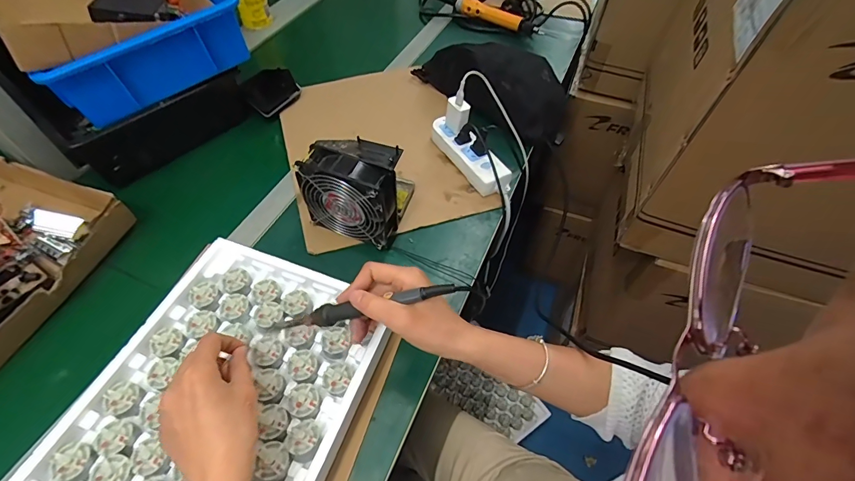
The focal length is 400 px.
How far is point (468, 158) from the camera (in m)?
0.625
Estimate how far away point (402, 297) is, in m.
0.380
